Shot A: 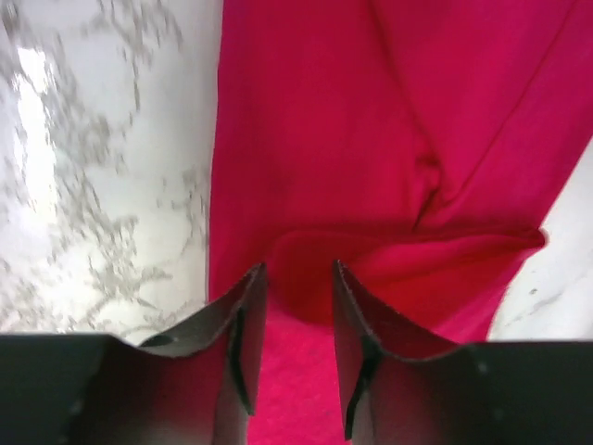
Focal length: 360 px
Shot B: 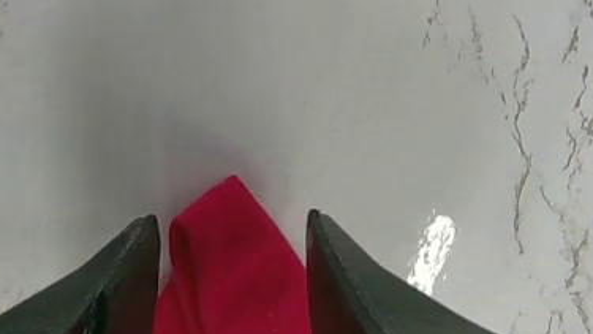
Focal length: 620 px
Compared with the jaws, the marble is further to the right in the image.
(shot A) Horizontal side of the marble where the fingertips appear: right
